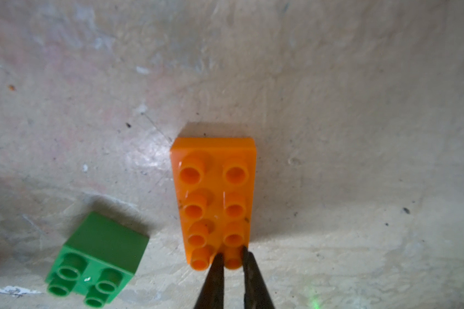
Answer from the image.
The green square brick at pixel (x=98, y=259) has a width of 3.2 centimeters.
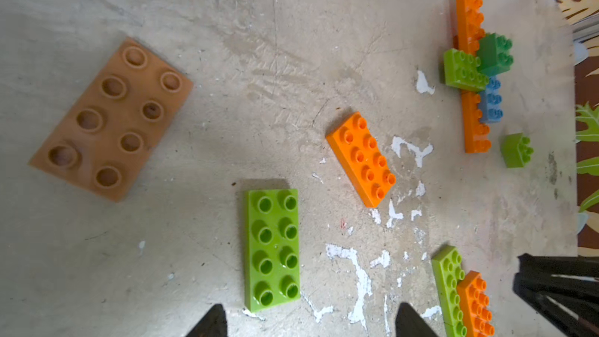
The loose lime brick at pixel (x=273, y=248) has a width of 3.3 centimeters.
